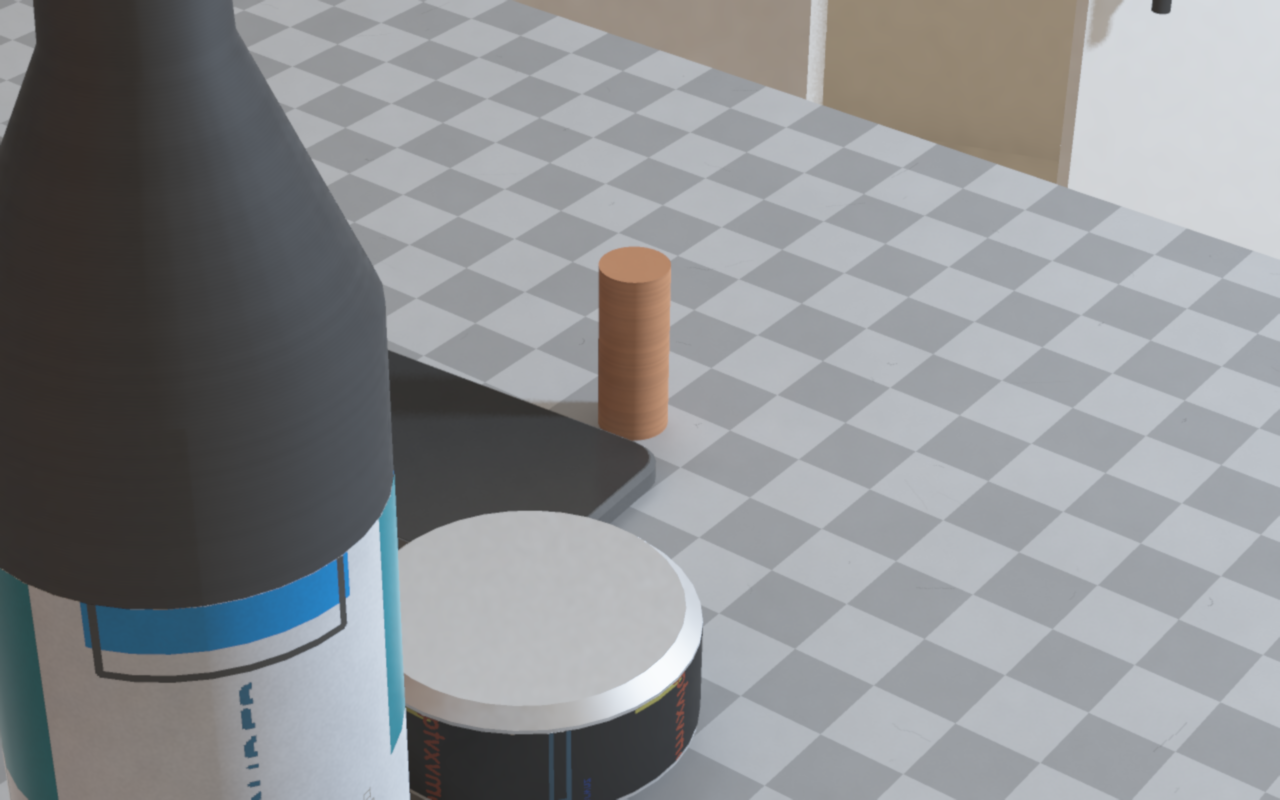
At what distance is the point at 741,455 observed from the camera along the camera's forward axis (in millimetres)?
750

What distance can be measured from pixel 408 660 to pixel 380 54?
0.402 metres

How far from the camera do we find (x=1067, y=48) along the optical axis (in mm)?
2153

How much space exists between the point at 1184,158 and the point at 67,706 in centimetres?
120.6

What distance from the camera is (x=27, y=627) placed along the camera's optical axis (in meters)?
0.454

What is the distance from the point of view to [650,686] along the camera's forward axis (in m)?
0.612

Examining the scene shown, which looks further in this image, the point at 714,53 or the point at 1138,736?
the point at 714,53

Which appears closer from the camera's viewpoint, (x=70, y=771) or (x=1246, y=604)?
(x=70, y=771)

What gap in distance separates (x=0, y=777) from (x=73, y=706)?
18.6 cm

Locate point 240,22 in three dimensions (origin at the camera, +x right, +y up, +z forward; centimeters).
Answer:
(-15.0, 14.2, 99.0)

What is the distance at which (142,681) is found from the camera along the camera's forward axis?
0.450 m

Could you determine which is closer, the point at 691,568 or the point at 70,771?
the point at 70,771

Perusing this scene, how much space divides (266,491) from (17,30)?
591 millimetres

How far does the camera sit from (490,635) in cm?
62.3

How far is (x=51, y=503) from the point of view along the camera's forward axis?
434 mm

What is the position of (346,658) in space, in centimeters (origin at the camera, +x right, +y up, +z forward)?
(-5.2, -4.6, 46.7)

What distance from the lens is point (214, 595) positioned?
442 millimetres
